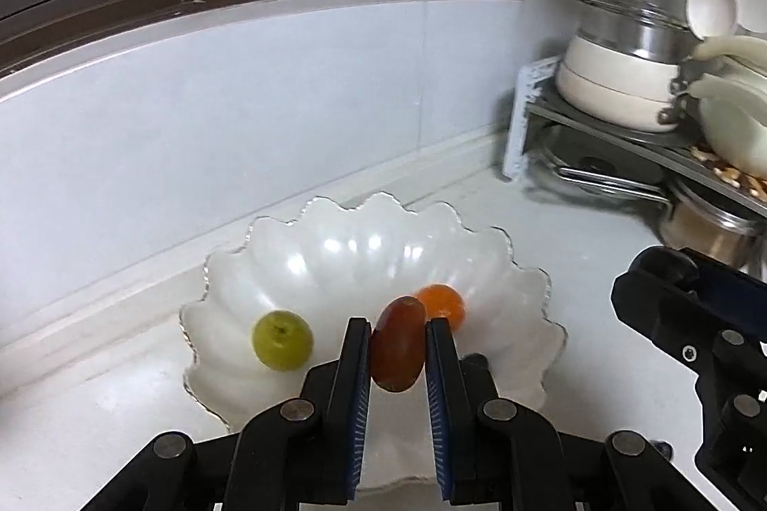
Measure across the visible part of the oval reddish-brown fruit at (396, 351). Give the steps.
True size ~ 2.8 cm
Edge pixels: (395, 392), (398, 298)
Size in the image = sqrt((398 - 395)**2 + (392 - 298)**2) = 94 px
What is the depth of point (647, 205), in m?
0.552
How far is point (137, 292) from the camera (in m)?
0.332
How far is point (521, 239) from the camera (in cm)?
48.2
